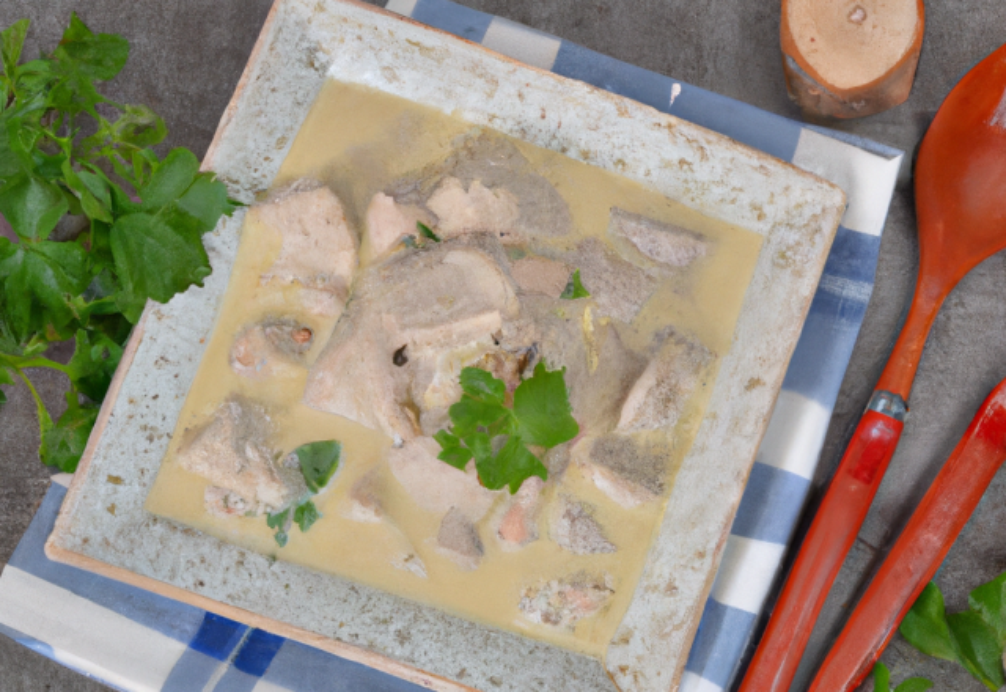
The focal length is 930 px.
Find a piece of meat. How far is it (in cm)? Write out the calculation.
Location: (412, 335)
Edges: (329, 412), (500, 249)
Span in the image = √((500 - 329)² + (412 - 249)²) = 236 px
True span ≈ 8.2 cm
Distance from the camera = focal length × true span / span in the image = 930 × 8.2 / 236 = 32.3 cm
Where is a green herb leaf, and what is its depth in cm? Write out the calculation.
Location: (156, 260)
Edges: (120, 305), (183, 224)
Span in the image = √((183 - 120)² + (305 - 224)²) = 103 px
True span ≈ 3.1 cm
Distance from the camera = focal length × true span / span in the image = 930 × 3.1 / 103 = 28.0 cm
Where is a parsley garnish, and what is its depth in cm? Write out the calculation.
Location: (506, 425)
Edges: (439, 458), (568, 397)
Span in the image = √((568 - 439)² + (458 - 397)²) = 143 px
True span ≈ 4.4 cm
Distance from the camera = focal length × true span / span in the image = 930 × 4.4 / 143 = 28.6 cm
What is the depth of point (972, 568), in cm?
36.7
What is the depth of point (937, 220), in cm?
35.4
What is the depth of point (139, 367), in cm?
32.4
